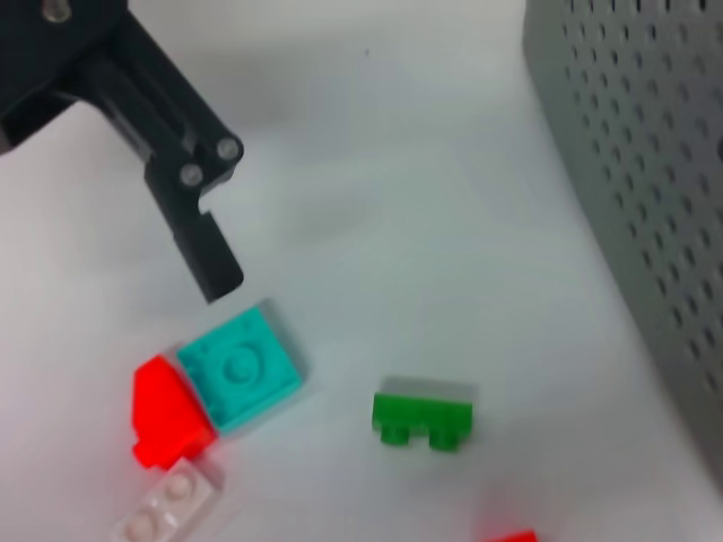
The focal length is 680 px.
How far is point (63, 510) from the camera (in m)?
0.224
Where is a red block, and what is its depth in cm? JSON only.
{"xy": [174, 429], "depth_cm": 21.9}
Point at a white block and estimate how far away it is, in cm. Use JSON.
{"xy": [166, 513], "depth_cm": 21.2}
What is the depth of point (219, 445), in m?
0.230
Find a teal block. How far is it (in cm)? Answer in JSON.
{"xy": [240, 369], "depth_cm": 23.1}
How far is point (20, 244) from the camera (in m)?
0.265
